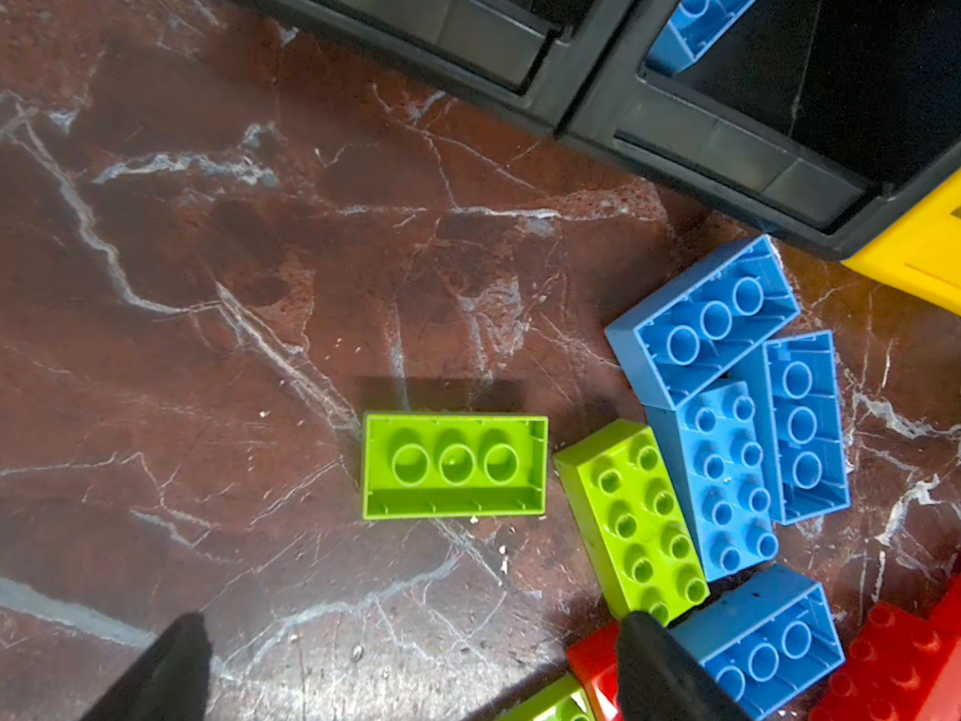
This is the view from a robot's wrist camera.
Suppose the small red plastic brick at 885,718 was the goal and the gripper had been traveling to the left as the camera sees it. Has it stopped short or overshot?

overshot

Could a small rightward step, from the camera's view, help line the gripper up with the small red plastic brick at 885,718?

yes

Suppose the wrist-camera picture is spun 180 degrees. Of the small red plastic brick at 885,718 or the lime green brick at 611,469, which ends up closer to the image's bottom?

the lime green brick

